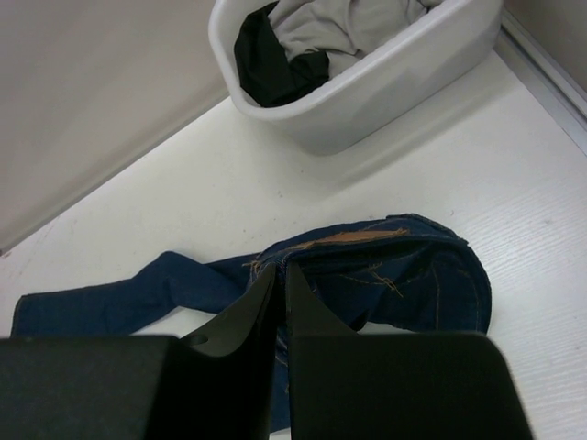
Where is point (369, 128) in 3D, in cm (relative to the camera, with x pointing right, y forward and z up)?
(9.6, 46.7, 12.2)

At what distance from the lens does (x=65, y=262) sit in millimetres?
724

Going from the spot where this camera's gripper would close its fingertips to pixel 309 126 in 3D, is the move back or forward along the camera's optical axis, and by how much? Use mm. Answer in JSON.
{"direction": "forward", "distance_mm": 267}

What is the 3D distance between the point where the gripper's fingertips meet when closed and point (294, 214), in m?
0.357

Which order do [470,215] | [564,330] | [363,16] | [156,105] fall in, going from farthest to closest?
1. [156,105]
2. [363,16]
3. [470,215]
4. [564,330]

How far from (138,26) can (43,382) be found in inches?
24.77

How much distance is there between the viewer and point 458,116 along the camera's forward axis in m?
0.439

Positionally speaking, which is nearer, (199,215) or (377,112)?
(377,112)

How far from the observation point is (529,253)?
14.16 inches

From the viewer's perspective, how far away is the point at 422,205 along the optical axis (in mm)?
426

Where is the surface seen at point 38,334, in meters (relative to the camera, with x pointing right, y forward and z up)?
(-0.494, 0.685, -0.213)

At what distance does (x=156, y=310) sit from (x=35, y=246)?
0.446 m

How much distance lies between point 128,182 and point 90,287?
0.210 meters

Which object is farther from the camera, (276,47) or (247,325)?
(276,47)

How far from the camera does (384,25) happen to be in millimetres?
462

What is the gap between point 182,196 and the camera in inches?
24.57

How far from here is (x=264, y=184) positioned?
21.56 inches

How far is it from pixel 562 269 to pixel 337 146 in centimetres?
28.5

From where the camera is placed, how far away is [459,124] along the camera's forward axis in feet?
1.431

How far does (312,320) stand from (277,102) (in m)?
0.403

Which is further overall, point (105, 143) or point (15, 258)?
point (15, 258)

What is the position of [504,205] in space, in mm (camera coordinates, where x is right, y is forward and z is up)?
(225, 384, 19)

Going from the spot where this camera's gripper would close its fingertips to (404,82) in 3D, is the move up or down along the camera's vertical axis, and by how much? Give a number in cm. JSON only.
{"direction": "up", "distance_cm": 17.8}

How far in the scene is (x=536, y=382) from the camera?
32.5cm

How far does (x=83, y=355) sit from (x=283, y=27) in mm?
557

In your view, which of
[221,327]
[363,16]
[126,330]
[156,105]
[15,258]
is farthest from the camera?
[15,258]

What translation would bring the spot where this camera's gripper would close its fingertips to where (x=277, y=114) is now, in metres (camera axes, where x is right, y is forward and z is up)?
(-0.013, 0.229, 0.134)
